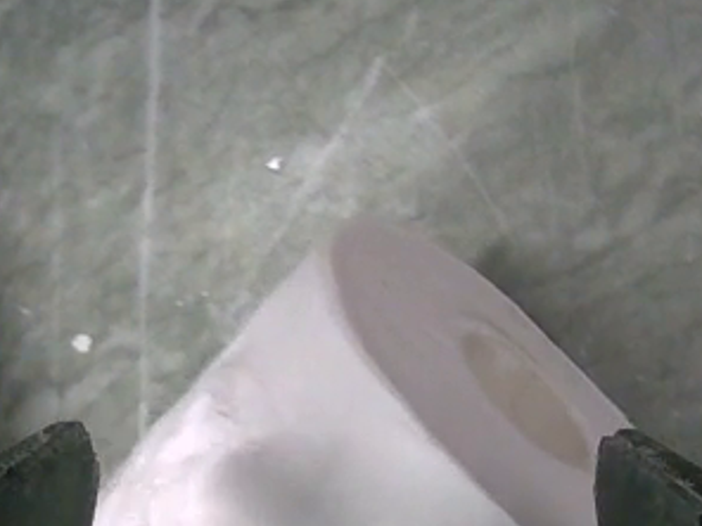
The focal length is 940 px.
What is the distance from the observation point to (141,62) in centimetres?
31.5

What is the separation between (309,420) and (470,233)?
0.111 metres

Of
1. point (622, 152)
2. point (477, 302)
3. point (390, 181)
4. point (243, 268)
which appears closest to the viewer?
point (477, 302)

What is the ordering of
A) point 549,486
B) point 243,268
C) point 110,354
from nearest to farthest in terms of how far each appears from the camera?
point 549,486 < point 243,268 < point 110,354

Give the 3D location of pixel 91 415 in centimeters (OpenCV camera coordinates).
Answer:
(-9.0, 5.3, 32.3)

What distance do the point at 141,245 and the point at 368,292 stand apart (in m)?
0.154

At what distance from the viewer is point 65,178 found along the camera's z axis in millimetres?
330

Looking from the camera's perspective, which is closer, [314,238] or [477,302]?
[477,302]

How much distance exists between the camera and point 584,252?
24.4 centimetres

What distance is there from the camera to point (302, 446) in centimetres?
16.2

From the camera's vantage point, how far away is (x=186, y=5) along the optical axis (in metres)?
0.307

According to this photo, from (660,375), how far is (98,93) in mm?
206

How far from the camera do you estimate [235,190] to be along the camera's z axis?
29.7 centimetres

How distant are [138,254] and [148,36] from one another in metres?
0.072

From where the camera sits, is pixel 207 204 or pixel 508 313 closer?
pixel 508 313

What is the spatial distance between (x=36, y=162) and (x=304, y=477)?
8.55 inches

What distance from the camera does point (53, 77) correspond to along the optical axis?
0.334m

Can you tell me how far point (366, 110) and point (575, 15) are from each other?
64 millimetres

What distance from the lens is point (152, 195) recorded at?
1.024 feet

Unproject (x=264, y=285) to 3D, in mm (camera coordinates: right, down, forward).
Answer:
(-27, 7, 291)

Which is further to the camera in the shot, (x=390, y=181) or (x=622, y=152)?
(x=390, y=181)

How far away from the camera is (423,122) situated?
0.876 feet

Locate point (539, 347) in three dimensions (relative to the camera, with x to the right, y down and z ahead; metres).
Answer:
(0.046, 0.021, 0.227)
